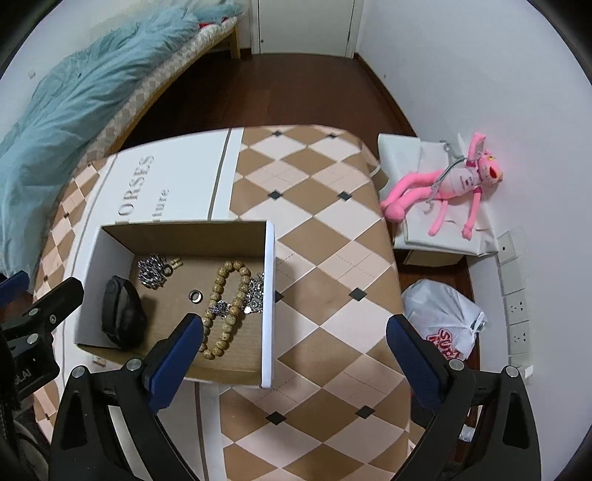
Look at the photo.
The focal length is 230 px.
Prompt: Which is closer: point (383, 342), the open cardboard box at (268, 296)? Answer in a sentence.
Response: Comparing point (383, 342) and the open cardboard box at (268, 296), the smaller distance from the camera belongs to the open cardboard box at (268, 296).

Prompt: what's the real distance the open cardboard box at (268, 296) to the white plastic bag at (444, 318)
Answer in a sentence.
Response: The segment joining the open cardboard box at (268, 296) and the white plastic bag at (444, 318) has a length of 55.5 cm.

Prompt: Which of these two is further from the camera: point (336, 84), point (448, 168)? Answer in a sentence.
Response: Of point (336, 84) and point (448, 168), the one sitting further away is point (336, 84).

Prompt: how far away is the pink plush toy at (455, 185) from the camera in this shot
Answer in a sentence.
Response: In this image, the depth of the pink plush toy at (455, 185) is roughly 52.6 cm.

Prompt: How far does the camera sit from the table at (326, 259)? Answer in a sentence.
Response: The table at (326, 259) lies at roughly 23.2 cm from the camera.

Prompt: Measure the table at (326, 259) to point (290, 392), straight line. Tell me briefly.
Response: Straight-line distance, the table at (326, 259) to point (290, 392): 13.5 cm.

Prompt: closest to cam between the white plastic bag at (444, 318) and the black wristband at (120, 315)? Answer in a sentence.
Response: Checking the white plastic bag at (444, 318) against the black wristband at (120, 315), the one with less depth is the black wristband.

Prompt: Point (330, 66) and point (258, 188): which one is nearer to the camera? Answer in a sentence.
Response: When point (330, 66) and point (258, 188) are compared by distance to the camera, the closer is point (258, 188).

